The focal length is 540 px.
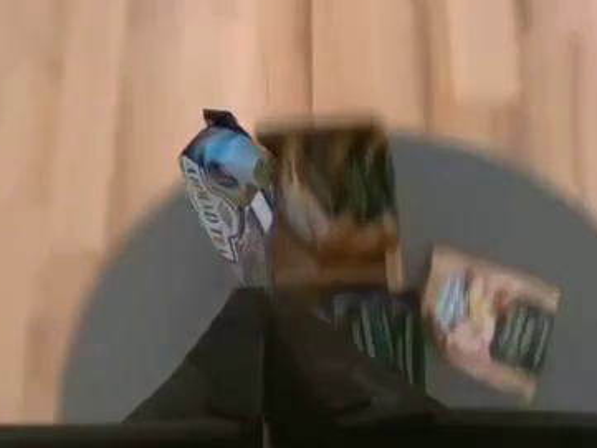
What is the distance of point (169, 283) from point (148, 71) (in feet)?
0.520

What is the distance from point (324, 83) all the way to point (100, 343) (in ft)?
0.763

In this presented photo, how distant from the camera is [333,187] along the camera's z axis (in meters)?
0.293

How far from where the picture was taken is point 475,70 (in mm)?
383

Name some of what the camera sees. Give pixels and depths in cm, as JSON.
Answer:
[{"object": "pale blue tea sachet", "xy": [222, 192], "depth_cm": 13.6}]

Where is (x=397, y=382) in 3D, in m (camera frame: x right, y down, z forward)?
(0.012, 0.020, 0.070)

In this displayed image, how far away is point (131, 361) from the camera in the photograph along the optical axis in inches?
12.94

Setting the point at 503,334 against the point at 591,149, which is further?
the point at 591,149

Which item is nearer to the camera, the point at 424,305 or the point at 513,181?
the point at 424,305

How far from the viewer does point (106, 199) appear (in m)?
0.356

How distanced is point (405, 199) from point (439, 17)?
0.448ft

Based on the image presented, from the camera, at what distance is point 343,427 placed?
0.197ft

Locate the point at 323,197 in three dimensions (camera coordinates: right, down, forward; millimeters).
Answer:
(12, -14, 294)

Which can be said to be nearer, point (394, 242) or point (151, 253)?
point (394, 242)

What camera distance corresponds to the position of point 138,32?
39.0cm

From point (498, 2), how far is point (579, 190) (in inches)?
5.56

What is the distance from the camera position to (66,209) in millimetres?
354

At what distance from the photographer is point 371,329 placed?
0.942 feet
